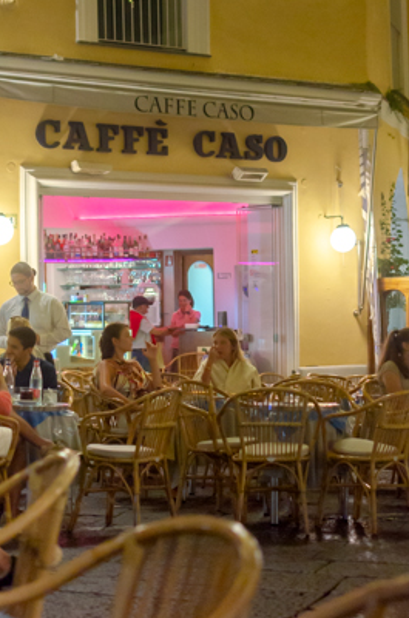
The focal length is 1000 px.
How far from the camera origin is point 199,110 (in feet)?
30.7

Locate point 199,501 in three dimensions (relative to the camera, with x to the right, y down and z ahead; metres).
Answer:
(-0.03, 1.43, 7.39)

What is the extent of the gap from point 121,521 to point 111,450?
0.56m

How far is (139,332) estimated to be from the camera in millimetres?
11902

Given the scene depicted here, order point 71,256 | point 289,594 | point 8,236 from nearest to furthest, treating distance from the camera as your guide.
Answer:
point 289,594, point 8,236, point 71,256

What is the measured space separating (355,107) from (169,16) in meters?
2.46

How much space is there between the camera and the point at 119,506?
23.4 feet

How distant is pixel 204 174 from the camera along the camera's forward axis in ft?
35.4

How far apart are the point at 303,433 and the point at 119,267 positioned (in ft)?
27.5

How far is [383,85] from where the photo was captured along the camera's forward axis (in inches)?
484

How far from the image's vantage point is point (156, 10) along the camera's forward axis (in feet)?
36.1

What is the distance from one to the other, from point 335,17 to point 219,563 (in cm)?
1070

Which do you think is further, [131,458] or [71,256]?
[71,256]

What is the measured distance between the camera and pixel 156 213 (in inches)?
589

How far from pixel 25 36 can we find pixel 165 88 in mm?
1488

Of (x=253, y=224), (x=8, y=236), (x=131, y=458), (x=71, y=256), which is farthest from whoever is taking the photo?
(x=71, y=256)

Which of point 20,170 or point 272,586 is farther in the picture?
point 20,170

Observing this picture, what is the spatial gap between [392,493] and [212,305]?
26.1 ft

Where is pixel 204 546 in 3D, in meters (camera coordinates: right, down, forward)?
(0.00, 0.41, 1.71)

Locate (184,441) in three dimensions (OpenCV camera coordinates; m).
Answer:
(-0.14, 0.92, 6.94)

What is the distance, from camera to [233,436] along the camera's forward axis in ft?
23.0

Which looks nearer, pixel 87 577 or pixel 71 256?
pixel 87 577

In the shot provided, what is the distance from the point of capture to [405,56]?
14.3 m
